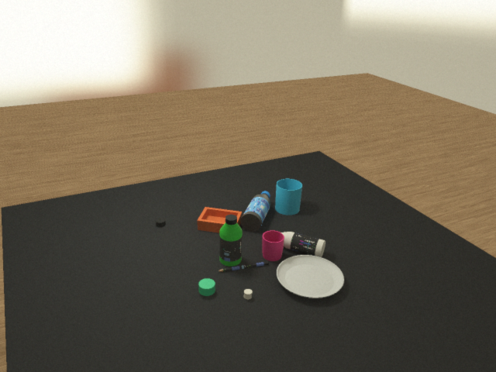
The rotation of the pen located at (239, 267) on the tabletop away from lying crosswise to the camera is 17 deg.
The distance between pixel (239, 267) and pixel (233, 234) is 0.09 m.
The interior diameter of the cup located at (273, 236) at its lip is 0.05 m.
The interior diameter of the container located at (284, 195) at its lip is 0.08 m.
